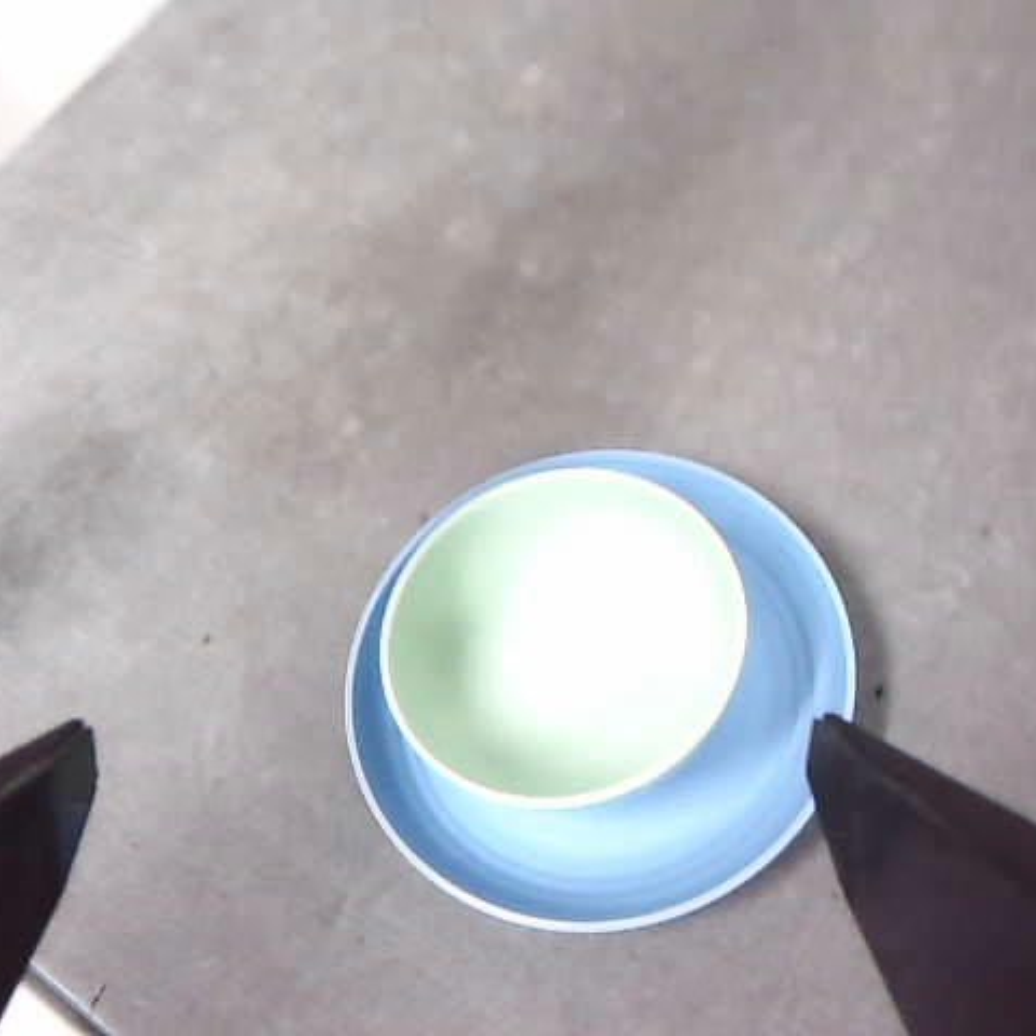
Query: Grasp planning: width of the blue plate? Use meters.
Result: 0.200 m.
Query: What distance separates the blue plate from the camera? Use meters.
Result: 0.357 m.
